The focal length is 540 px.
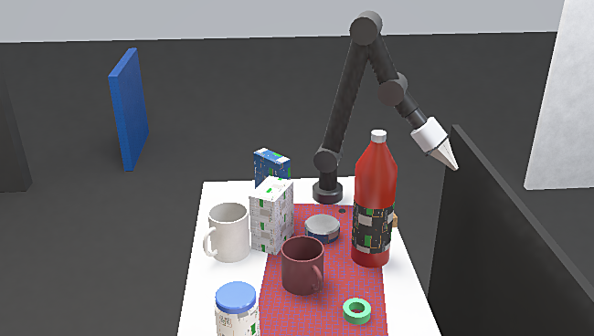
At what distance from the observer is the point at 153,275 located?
217.1 cm

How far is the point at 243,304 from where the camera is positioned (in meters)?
0.878

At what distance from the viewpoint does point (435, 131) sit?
1.286 meters

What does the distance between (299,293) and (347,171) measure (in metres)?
1.849

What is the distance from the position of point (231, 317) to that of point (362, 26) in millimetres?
686

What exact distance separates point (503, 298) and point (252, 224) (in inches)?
23.51

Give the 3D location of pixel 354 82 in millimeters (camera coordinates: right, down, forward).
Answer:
(135, -202, 1271)

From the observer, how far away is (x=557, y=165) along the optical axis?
8.798 ft

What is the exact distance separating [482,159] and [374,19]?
1.473 ft

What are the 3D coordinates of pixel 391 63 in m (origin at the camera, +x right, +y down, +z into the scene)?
(0.221, -0.245, 1.255)

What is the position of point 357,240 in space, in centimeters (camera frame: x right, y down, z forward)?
(13.4, 15.9, 118.3)

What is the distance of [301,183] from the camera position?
1.535m

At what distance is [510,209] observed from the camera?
46.28 inches

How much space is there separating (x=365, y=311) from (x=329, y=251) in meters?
0.227

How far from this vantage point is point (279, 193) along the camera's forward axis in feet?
3.950

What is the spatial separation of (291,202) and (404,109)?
0.348m

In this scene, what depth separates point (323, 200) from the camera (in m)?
1.425

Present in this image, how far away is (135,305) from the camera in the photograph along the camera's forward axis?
201.8 cm
